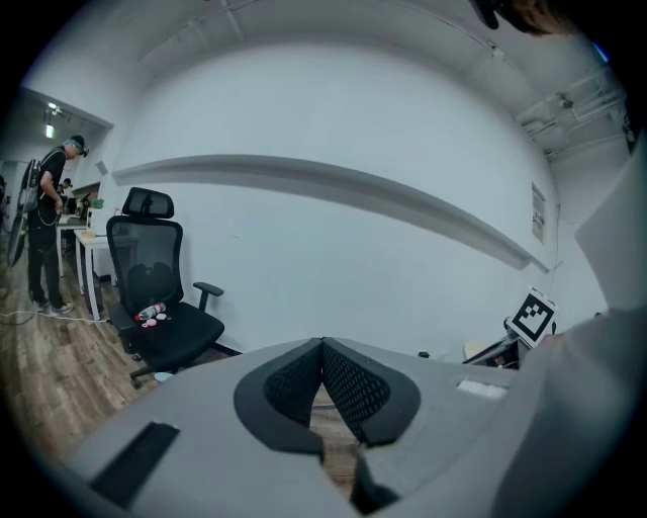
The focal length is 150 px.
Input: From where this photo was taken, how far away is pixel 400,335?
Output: Around 987 millimeters.
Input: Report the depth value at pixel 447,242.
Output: Around 911 millimeters.
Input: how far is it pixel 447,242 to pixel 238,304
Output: Around 1574 millimeters.
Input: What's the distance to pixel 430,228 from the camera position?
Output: Around 907 millimeters.
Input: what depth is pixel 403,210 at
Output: Around 904 millimeters.
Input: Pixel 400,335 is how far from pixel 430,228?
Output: Around 796 millimeters.
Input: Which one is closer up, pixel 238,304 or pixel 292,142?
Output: Pixel 292,142.
